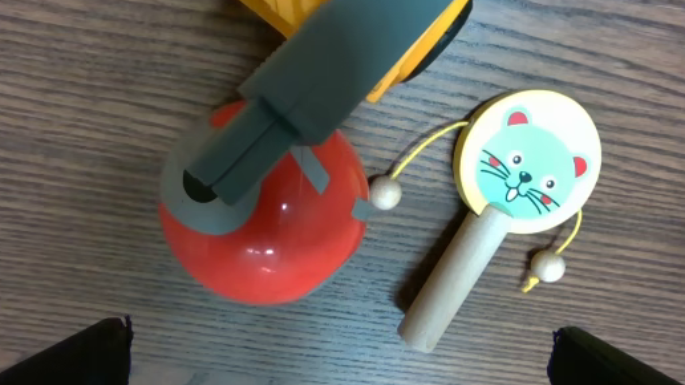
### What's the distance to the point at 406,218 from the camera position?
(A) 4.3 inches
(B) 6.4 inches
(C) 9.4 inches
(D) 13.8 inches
(B)

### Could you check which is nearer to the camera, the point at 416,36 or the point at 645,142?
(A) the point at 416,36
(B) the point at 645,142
(A)

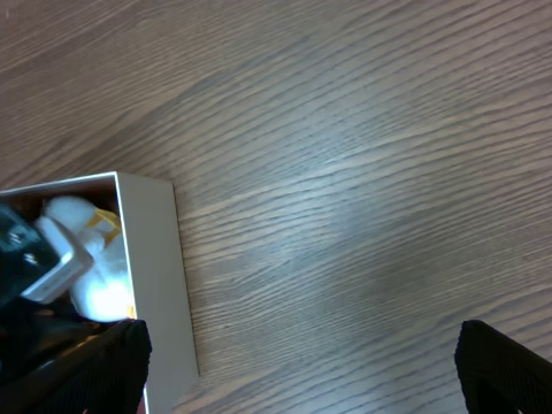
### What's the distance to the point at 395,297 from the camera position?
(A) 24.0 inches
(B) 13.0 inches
(B)

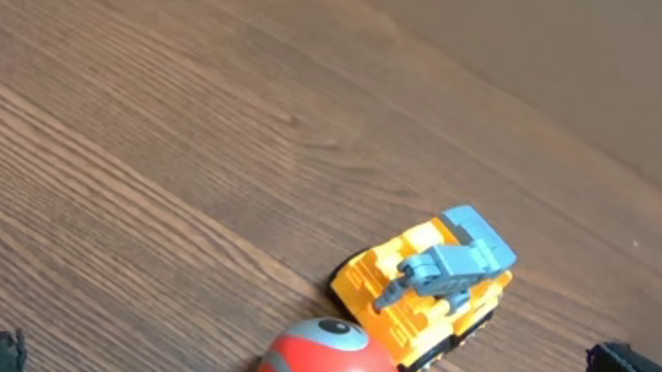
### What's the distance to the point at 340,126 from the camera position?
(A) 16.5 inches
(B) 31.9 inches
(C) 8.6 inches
(A)

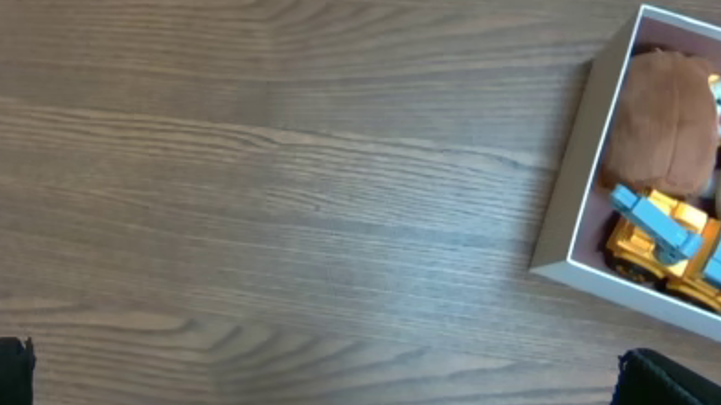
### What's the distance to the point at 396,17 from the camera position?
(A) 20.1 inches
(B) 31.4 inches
(A)

